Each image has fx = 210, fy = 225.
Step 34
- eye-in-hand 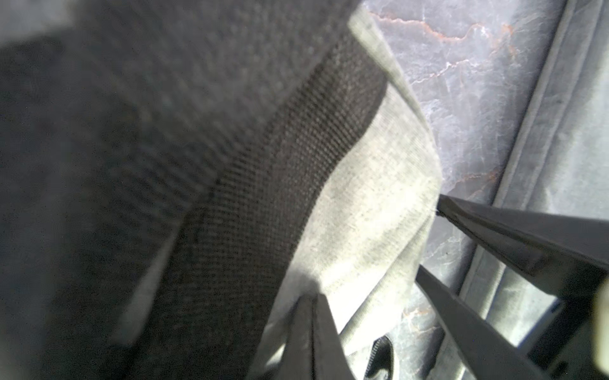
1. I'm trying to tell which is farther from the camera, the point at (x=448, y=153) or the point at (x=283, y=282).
the point at (x=448, y=153)
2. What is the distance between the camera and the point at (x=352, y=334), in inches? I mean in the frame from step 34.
4.6 in
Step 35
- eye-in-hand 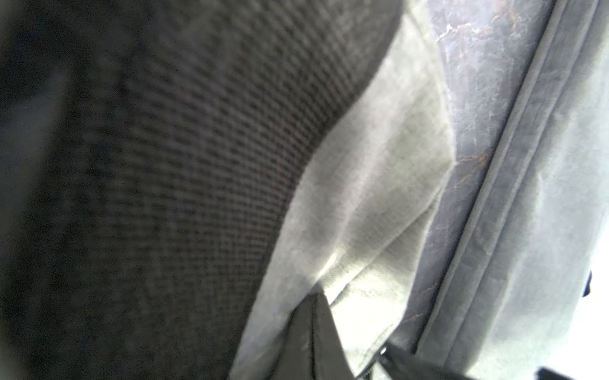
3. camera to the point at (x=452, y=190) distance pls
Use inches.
6.0 in
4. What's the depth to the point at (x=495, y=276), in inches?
5.8 in
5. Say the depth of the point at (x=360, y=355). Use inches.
4.8 in
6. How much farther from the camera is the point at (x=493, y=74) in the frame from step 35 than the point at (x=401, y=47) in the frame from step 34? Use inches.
0.9 in
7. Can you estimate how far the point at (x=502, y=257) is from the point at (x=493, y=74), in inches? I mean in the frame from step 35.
4.6 in
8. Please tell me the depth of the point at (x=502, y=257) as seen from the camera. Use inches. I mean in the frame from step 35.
5.8 in
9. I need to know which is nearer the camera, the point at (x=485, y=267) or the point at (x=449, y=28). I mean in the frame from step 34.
the point at (x=449, y=28)
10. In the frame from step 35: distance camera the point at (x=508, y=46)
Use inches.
5.8 in
